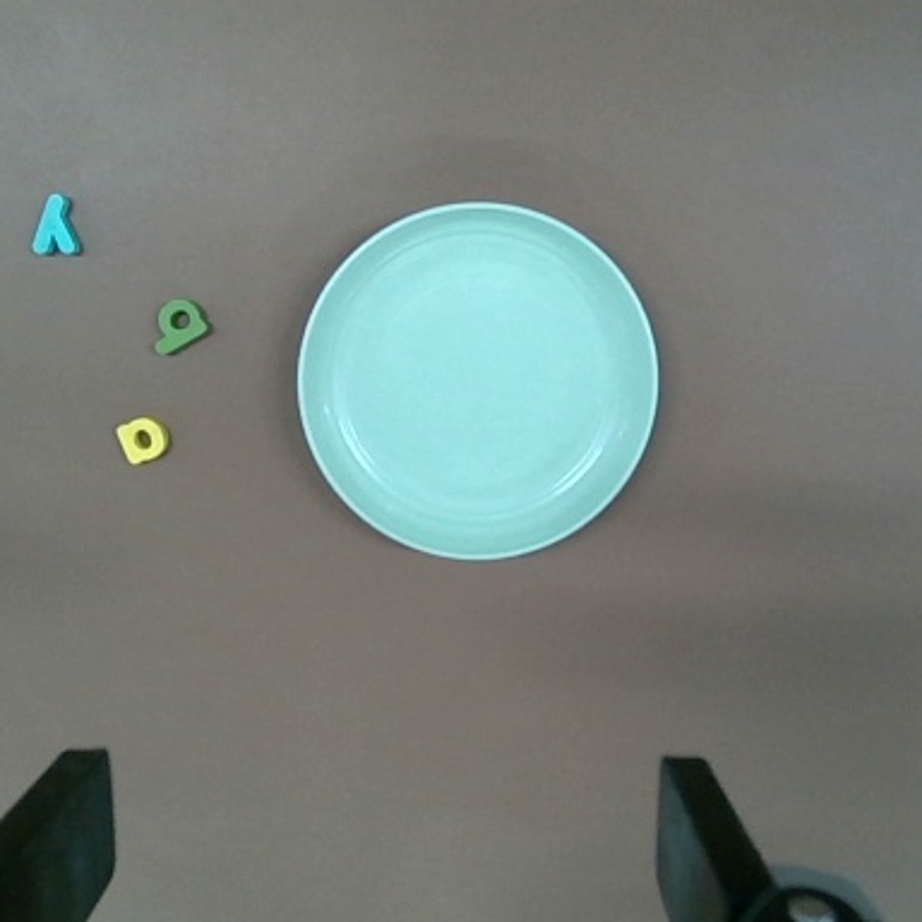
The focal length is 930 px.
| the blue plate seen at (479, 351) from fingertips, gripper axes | Right 1.1 inches, then up 2.6 inches, then forward 14.8 inches. |
